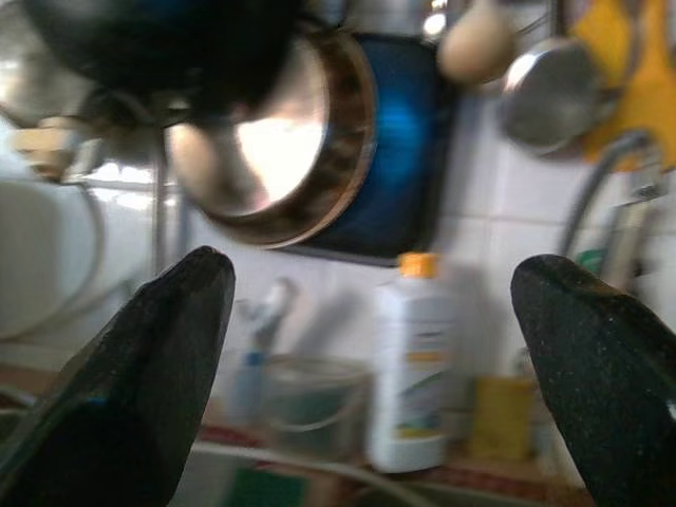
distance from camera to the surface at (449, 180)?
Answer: 50.5 cm.
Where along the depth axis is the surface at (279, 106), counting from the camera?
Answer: 44.5 cm.
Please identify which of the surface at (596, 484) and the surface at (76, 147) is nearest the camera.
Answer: The surface at (596, 484).
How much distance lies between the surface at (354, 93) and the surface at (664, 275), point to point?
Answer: 39.6 cm.
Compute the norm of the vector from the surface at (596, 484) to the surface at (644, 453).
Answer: 1.6 cm.
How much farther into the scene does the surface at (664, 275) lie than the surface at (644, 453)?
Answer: 40.9 cm.
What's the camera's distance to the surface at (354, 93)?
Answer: 44.1 cm.
